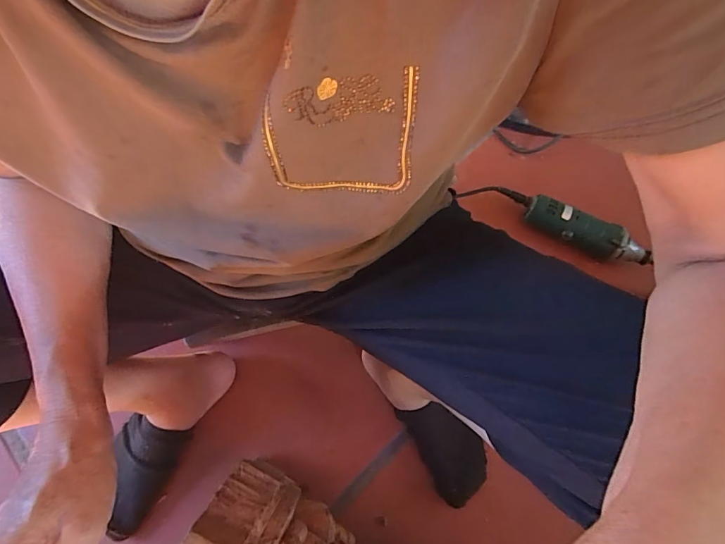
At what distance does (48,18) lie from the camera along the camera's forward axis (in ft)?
0.532

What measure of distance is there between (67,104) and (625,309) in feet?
1.063

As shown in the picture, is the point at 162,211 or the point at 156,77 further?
the point at 162,211

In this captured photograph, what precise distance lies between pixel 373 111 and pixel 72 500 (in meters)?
0.271

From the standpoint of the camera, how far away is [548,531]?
0.476 meters

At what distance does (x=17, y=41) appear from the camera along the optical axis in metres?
0.171

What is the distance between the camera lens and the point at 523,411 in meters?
0.271

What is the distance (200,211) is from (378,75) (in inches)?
5.79

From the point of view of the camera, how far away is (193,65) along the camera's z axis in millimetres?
187

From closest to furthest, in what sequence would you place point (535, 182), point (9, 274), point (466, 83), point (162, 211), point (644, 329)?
point (466, 83), point (644, 329), point (162, 211), point (9, 274), point (535, 182)

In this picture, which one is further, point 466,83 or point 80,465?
point 80,465

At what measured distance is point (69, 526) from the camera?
0.229 m

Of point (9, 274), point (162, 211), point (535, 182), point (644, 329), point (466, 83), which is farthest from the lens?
point (535, 182)

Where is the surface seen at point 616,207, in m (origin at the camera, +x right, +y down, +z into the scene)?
(0.438, -0.111, 0.725)

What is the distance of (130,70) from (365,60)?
0.103 metres

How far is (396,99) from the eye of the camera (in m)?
0.202

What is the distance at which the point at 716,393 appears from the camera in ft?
0.518

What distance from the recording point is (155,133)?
0.222 metres

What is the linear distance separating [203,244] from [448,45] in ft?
0.676

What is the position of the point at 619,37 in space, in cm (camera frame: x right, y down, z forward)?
(9.5, -8.6, 15.5)

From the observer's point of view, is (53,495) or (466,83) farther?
(53,495)

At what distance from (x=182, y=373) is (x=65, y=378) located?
22.4cm

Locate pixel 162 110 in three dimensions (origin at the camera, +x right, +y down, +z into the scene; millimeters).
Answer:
(-97, -78, 201)
